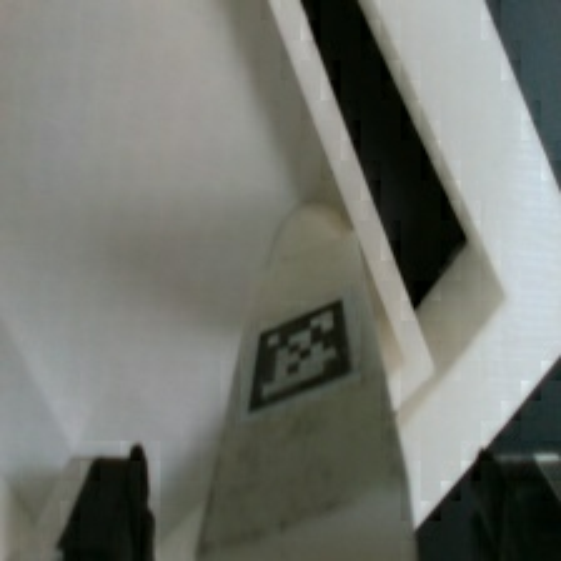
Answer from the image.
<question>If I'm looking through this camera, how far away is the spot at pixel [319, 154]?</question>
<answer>0.133 m</answer>
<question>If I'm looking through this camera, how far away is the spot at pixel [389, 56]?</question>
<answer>0.106 m</answer>
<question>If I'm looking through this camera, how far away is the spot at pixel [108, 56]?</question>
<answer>0.130 m</answer>
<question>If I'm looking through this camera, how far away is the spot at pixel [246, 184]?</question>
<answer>0.137 m</answer>
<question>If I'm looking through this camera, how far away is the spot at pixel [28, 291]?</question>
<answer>0.148 m</answer>
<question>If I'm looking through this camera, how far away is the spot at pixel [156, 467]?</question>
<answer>0.162 m</answer>
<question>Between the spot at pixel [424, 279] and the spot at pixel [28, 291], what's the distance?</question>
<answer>0.145 m</answer>
